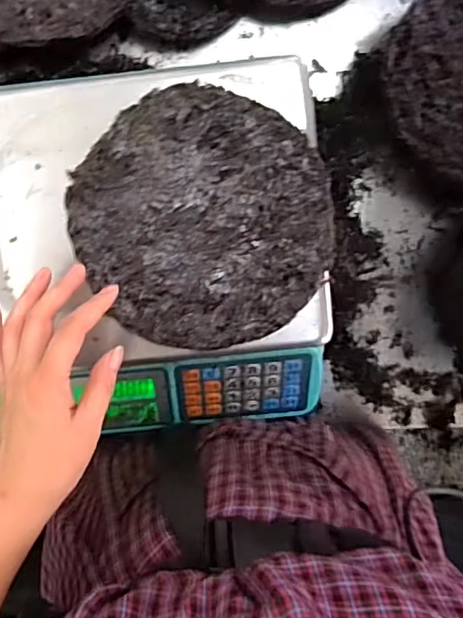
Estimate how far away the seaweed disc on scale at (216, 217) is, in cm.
43.1
